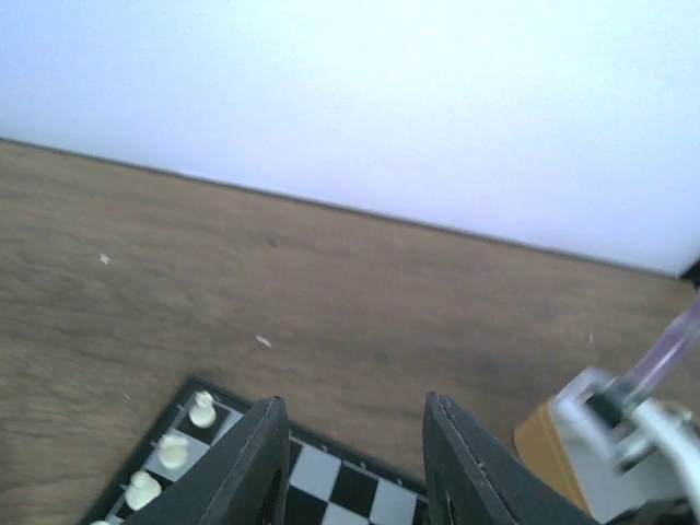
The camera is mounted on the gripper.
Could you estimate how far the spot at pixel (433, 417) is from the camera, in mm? 84 mm
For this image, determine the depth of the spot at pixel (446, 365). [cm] 45.9 cm
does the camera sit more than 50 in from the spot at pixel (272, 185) No
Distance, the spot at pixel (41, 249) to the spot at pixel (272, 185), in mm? 289 mm
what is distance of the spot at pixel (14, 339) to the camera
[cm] 34.5 cm
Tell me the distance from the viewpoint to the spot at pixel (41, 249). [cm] 41.5 cm
